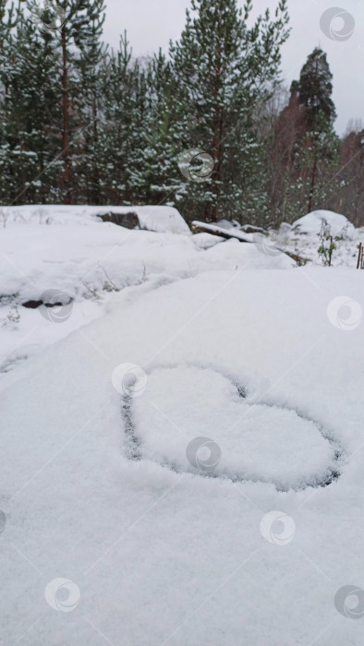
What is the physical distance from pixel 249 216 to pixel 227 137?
14.8 feet

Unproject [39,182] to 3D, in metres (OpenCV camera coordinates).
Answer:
(-4.55, -4.49, 11.86)

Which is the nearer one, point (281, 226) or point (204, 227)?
point (204, 227)

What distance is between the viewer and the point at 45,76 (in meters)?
10.8

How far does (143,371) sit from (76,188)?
1367cm

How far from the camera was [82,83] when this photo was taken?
37.1ft

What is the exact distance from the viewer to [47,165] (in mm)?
12297

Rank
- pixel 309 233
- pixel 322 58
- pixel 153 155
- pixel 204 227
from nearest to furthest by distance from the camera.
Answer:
pixel 204 227 < pixel 153 155 < pixel 309 233 < pixel 322 58

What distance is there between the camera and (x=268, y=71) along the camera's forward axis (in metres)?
10.3

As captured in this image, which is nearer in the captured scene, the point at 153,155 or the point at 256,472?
the point at 256,472

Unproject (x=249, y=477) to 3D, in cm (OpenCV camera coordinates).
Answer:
(21, 48, 114)

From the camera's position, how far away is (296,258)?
597 cm

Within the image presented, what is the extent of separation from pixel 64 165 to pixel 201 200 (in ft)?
15.6

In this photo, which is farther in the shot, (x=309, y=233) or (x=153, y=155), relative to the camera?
(x=309, y=233)

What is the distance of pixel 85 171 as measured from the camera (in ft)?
44.3

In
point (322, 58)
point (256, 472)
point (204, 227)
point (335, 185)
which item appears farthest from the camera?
point (322, 58)

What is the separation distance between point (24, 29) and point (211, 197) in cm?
693

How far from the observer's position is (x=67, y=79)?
1095cm

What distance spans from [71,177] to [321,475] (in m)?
12.8

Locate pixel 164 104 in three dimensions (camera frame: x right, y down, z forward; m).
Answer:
(-0.47, -6.04, 10.28)

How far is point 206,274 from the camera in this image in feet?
9.30

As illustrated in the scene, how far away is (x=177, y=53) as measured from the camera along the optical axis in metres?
10.2

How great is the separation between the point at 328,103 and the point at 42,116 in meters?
18.4
